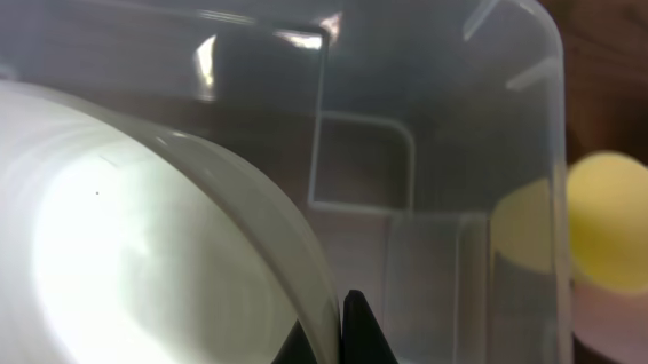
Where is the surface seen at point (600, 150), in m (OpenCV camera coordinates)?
(0.235, -0.027, 0.307)

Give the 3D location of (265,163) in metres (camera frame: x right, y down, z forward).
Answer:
(-0.041, -0.013, 0.263)

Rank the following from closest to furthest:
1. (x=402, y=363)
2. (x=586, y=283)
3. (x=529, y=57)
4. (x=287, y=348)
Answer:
1. (x=287, y=348)
2. (x=529, y=57)
3. (x=586, y=283)
4. (x=402, y=363)

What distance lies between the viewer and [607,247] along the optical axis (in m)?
0.221

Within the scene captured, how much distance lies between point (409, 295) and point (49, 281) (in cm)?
20.9

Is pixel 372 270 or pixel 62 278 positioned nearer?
pixel 62 278

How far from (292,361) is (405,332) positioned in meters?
0.217

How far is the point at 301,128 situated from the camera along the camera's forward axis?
0.885 ft

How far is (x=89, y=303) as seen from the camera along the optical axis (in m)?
0.139

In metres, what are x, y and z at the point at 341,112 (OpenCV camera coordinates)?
(0.014, -0.052, 0.279)

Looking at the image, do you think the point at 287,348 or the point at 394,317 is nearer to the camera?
the point at 287,348

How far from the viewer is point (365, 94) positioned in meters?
0.276

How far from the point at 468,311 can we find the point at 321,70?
0.679 feet

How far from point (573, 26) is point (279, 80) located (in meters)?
0.270

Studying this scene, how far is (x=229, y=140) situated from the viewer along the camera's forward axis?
0.263 meters

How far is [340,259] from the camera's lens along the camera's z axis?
0.260 m

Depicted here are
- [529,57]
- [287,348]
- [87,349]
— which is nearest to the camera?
[287,348]

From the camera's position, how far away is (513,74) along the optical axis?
0.189 meters

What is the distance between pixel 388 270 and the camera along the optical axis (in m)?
0.264

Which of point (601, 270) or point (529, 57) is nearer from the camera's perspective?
point (529, 57)

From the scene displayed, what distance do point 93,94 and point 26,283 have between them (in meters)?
0.161

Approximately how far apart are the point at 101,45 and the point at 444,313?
0.308 metres

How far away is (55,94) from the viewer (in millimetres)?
252
